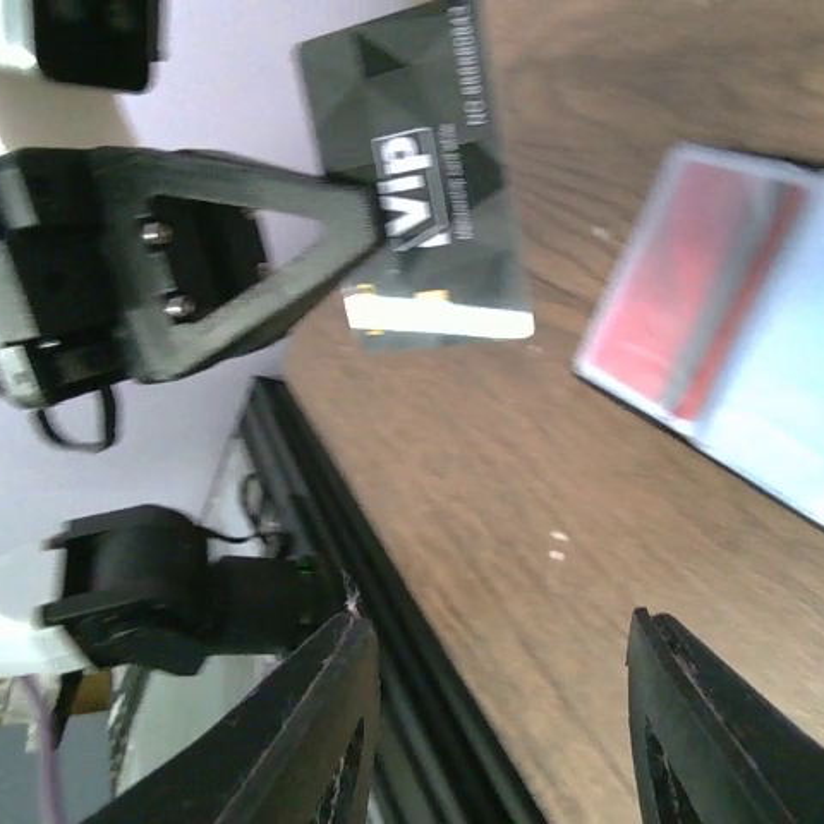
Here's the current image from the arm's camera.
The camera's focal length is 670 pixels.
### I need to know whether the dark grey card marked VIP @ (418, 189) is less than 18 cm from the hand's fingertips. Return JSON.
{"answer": true}

